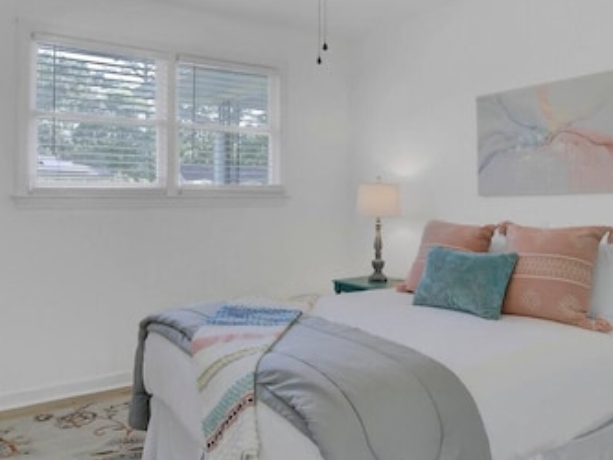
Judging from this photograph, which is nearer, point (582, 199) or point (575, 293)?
point (575, 293)

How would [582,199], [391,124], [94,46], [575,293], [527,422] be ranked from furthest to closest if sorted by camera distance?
[391,124] > [94,46] > [582,199] > [575,293] > [527,422]

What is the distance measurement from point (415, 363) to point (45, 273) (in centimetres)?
269

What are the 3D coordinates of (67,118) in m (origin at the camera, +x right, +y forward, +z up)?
(-1.53, 3.72, 0.72)

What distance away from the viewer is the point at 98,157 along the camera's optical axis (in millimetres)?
3853

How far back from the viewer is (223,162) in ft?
14.3

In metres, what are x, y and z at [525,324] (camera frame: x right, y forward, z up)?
(0.96, 2.50, -0.41)

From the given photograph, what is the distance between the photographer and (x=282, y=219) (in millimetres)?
4609

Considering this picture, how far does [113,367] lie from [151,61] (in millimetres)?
2095

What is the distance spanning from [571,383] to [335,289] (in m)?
2.41

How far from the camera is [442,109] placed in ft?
13.2

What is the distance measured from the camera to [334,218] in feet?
16.0

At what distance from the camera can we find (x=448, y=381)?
1.82 meters

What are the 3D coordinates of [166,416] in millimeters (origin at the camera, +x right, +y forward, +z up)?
(-598, 2561, -800)

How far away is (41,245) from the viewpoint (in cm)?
367

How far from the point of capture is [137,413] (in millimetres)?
2786

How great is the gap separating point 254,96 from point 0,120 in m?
1.78

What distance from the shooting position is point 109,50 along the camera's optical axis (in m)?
3.83

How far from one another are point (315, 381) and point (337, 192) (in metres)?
3.30

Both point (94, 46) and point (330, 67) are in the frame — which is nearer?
point (94, 46)

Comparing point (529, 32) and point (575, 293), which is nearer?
point (575, 293)

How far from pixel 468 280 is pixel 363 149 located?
2.23 m

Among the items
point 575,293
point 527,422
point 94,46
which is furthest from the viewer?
point 94,46
